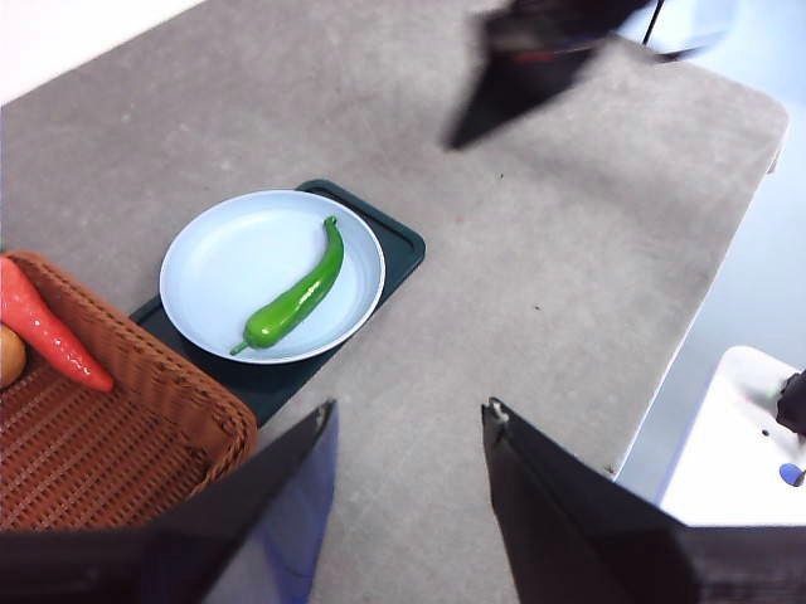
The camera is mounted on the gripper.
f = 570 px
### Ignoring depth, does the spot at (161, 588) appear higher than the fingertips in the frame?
No.

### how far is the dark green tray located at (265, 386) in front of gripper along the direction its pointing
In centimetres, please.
Approximately 31.3 centimetres.

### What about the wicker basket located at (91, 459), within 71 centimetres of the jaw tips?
Yes.

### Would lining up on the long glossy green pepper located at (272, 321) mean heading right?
No.

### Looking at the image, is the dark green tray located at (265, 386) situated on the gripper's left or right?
Left.

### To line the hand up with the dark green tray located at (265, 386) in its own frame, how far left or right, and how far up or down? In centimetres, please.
12.4 centimetres left / 16.4 centimetres down.

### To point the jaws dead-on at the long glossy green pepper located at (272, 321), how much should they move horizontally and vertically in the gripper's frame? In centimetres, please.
12.2 centimetres left / 11.8 centimetres down.

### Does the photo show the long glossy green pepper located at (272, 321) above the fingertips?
Yes.

